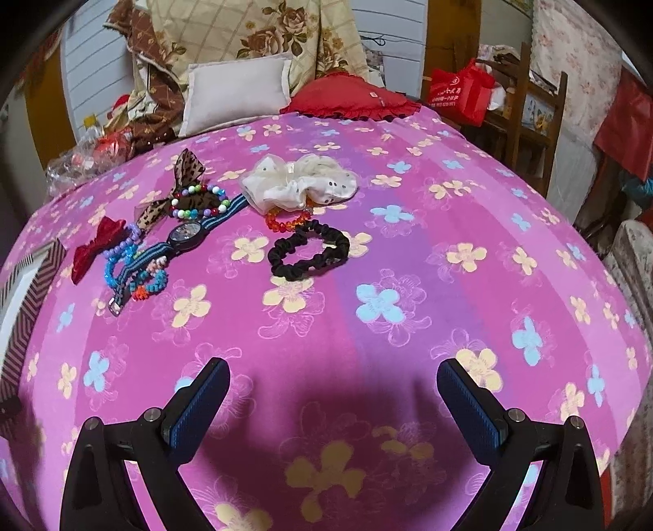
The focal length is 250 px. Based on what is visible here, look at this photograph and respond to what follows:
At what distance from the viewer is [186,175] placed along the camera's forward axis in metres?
0.289

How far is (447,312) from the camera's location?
0.182 m

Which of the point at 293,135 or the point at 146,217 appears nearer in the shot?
the point at 146,217

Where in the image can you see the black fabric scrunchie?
(308,255)

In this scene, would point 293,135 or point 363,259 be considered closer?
point 363,259

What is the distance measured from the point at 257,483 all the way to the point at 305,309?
12.6 centimetres

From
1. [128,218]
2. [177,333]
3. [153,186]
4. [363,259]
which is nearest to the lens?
[177,333]

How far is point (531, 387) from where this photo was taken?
5.34 inches

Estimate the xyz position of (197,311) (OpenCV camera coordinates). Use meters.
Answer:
(-0.106, 0.018, 0.184)

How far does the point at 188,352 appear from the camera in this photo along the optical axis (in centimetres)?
16.1

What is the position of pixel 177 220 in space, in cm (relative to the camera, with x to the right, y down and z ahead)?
(-19.0, -8.6, 26.6)

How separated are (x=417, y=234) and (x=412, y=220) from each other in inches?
0.95

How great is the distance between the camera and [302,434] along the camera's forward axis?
0.425 ft

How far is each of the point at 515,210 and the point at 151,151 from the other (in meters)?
0.874

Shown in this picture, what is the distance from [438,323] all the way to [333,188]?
17.9 cm

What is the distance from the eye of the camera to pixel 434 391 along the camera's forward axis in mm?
144

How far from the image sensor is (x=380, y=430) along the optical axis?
130 mm

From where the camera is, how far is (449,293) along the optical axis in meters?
0.194
